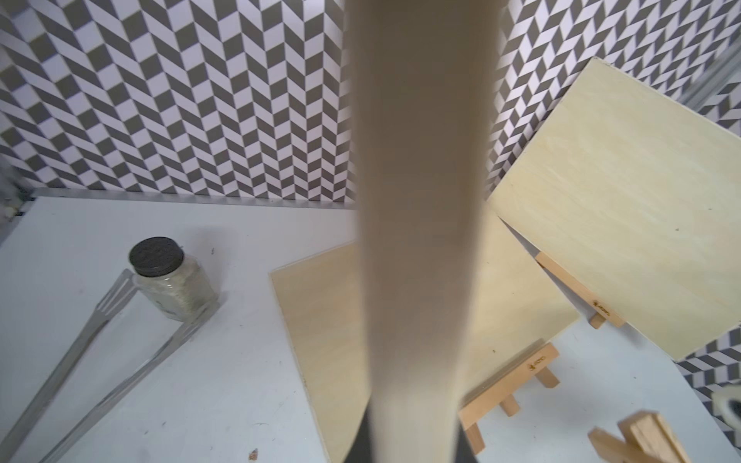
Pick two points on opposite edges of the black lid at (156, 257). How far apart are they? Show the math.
Real size ≈ 4.7 cm
Edges: (147, 238), (165, 274)
Apparent size = √((165 - 147)² + (274 - 238)²) = 40 px
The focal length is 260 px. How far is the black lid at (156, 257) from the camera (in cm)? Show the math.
Distance = focal length · real size / apparent size = 260 · 4.7 / 40 = 30.6 cm
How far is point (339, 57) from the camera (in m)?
0.382
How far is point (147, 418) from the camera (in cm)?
29.9
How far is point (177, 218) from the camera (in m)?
0.481
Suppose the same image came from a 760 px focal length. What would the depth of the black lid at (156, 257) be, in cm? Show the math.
Distance = focal length · real size / apparent size = 760 · 4.7 / 40 = 89.3 cm
